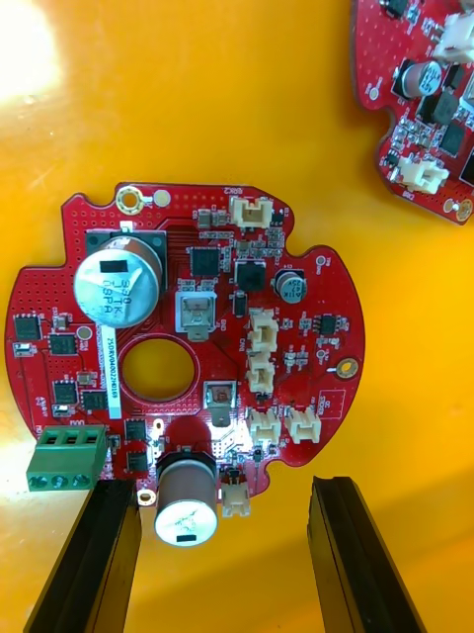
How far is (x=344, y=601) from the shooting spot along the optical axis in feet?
0.24

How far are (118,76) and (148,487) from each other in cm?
10.5

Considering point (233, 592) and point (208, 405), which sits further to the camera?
point (233, 592)

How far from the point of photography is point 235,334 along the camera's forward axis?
0.10 meters

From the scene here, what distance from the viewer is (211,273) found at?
91 millimetres

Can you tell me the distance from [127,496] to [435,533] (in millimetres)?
149

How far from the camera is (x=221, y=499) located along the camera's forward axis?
115 mm

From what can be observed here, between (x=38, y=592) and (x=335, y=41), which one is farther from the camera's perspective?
(x=38, y=592)

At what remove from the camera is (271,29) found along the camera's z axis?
3.35 inches

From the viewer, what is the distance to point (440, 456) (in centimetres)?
15.3

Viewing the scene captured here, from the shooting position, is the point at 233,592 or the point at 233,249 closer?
the point at 233,249

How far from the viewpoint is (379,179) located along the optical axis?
0.342 ft

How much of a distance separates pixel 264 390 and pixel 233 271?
0.03 meters

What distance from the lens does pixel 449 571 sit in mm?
168

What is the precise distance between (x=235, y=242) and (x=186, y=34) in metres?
0.04

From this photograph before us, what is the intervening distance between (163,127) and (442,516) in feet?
0.62

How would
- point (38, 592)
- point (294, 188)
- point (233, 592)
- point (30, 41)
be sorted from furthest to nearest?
point (233, 592)
point (38, 592)
point (294, 188)
point (30, 41)

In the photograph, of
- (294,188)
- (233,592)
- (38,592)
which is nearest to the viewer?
(294,188)

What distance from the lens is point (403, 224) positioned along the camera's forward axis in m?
0.11

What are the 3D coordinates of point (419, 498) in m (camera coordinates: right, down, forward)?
(0.079, 0.079, 0.159)

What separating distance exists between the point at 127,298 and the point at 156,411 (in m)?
0.04

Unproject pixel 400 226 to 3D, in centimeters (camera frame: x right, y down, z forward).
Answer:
(5.0, -2.3, 11.1)

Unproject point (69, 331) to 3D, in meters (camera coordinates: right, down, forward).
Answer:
(-0.038, 0.006, 0.094)
